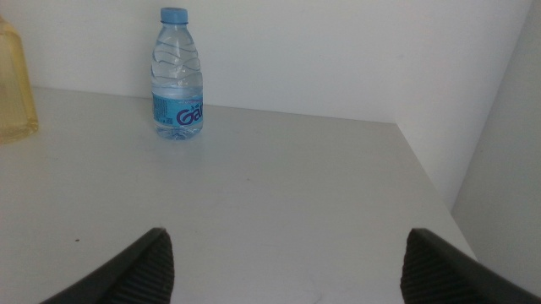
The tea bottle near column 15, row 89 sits 47.3 cm from the camera.
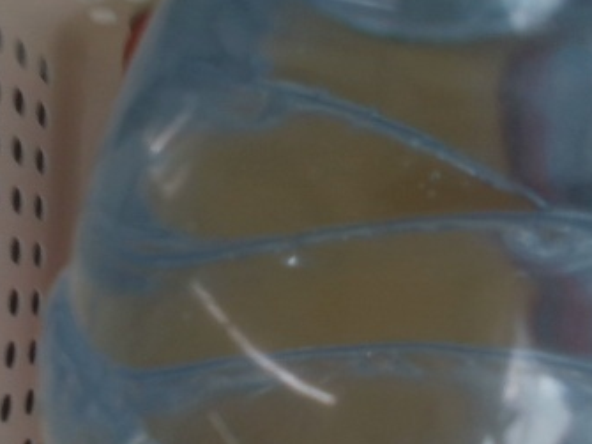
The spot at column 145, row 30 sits 28.3 cm from the camera.
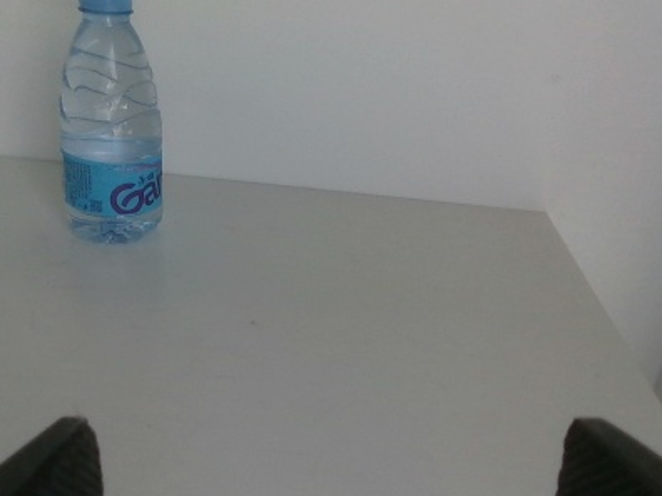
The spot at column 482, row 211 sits 65.6 cm from the camera.
